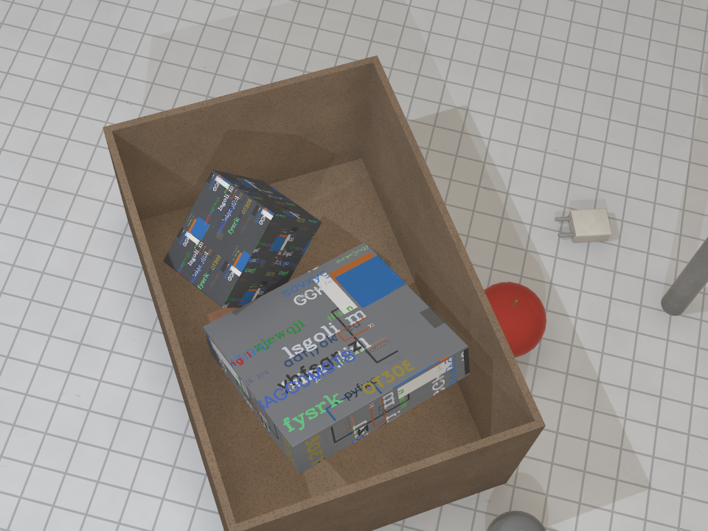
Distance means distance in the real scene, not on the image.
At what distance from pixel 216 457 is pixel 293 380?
0.169m

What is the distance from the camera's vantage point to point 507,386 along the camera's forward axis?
2.966 feet

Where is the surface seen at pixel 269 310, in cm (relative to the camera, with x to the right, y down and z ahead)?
(-7.3, 3.9, 93.9)

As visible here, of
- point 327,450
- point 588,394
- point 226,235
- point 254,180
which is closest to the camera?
point 327,450

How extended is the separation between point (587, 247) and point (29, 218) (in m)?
0.575

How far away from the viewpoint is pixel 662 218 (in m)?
1.149

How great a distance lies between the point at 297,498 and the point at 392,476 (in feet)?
0.602

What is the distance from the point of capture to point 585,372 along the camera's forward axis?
1.066 metres

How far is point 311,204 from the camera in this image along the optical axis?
1129 millimetres

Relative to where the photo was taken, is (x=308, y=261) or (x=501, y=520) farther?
(x=308, y=261)

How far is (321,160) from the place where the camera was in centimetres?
113.2

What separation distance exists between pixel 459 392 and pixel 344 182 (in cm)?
25.7

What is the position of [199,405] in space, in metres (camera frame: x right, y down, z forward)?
(-0.146, 0.132, 1.025)

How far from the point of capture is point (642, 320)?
1.095m

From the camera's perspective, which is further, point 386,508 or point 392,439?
point 392,439

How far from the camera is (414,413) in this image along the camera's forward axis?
3.392 feet

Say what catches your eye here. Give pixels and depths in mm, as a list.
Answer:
- box (240,240): 913 mm

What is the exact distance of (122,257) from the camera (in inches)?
43.02
